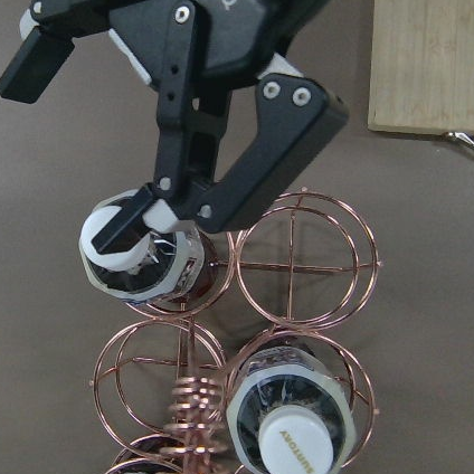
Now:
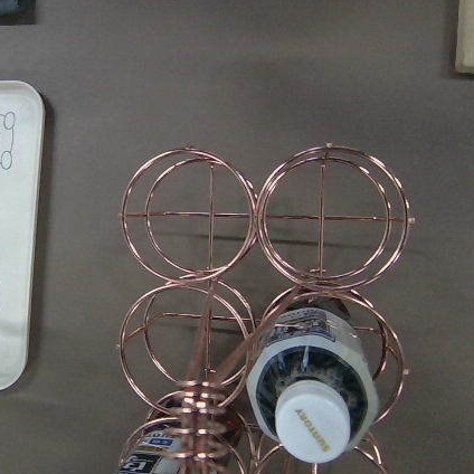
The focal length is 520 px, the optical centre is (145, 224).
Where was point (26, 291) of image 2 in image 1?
out of view
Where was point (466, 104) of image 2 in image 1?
[379, 162]
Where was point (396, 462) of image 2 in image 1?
out of view
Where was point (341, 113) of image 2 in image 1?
hidden
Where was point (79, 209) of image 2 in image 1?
out of view
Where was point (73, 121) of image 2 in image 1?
out of view
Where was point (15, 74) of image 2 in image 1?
out of view
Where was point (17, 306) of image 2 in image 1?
out of view
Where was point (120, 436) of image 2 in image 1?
out of view
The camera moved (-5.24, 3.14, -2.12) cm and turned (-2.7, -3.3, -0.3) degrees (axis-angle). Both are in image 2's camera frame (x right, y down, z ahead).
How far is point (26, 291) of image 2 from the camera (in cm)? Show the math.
In image 1: out of view, so can't triangulate
Depth ≈ 50.5 cm
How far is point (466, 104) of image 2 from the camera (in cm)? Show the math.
In image 1: (379, 162)
Lens distortion: small
With the camera's turn undone = (379, 162) rotated by (2.7, 3.3, 0.3) degrees = (418, 136)
Parallax in x = 418 - 466 = -48 px
Pixels from centre = 418 - 145 = 273 px
Depth = (focal length * move right - pixels from centre * move ahead) / parallax = (520 * (-5.24) - 273 * (-2.12)) / (-48) = (-2724.8 - (-578.76)) / (-48) = -2146.04 / (-48) = 44.7 cm
